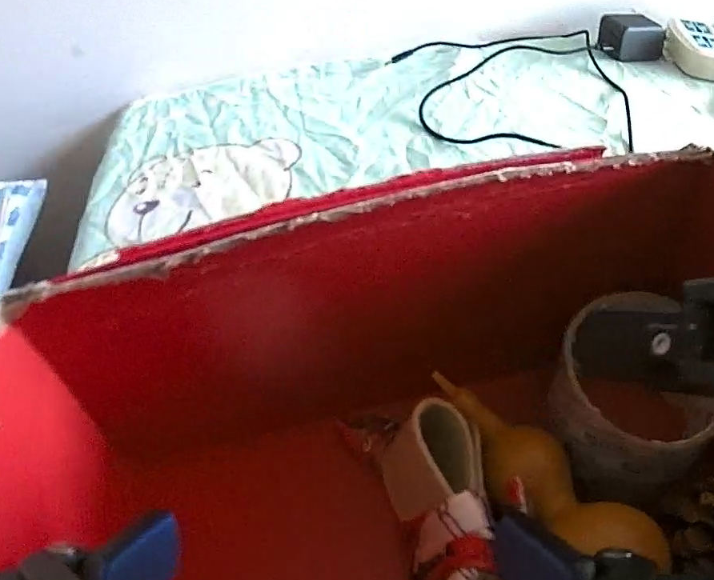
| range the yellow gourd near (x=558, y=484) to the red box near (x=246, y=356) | 14 centimetres |
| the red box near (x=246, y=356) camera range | 24 centimetres |
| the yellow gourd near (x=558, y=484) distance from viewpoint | 21 centimetres |
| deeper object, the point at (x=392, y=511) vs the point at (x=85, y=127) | The point at (x=85, y=127) |
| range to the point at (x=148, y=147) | 50 centimetres |
